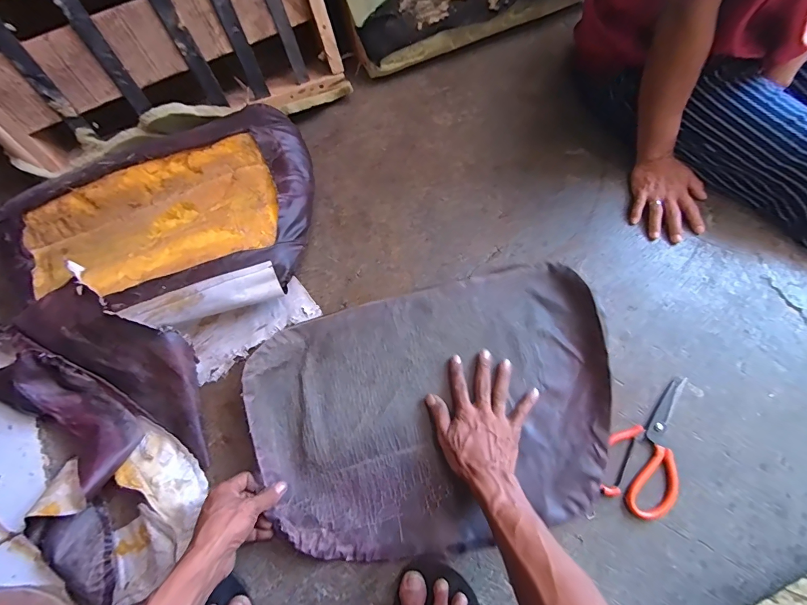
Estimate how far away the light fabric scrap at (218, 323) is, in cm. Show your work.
Endpoints: (116, 312), (321, 314)
Physical span ≈ 31.0 cm
Span in pixels = √((321 − 116)² + (314 − 312)²) = 205 px
Focal length ≈ 370 px
Depth = focal length × physical span ÷ span in pixels = 370 × 31.0 ÷ 205 = 56.0 cm
